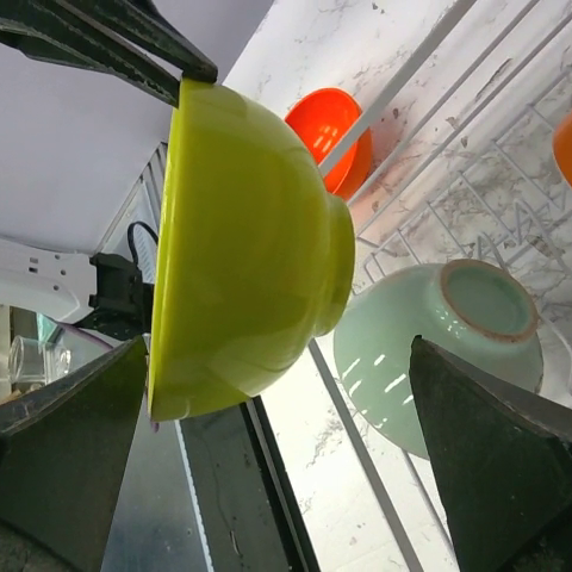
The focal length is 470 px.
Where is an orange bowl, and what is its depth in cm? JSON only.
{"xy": [323, 116], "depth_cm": 42.1}
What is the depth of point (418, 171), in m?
0.383
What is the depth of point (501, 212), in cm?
33.0
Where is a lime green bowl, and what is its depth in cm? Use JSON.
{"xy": [256, 247], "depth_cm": 11.3}
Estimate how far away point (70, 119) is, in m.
0.686
